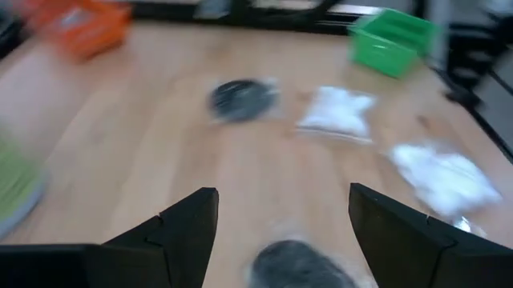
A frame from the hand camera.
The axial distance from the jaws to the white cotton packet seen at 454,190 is 0.145 metres.
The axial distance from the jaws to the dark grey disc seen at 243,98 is 0.276 metres.
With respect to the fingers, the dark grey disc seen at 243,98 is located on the left.
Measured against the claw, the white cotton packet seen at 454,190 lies right.
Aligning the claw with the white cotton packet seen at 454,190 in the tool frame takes 0.198 metres right and 0.082 metres down.
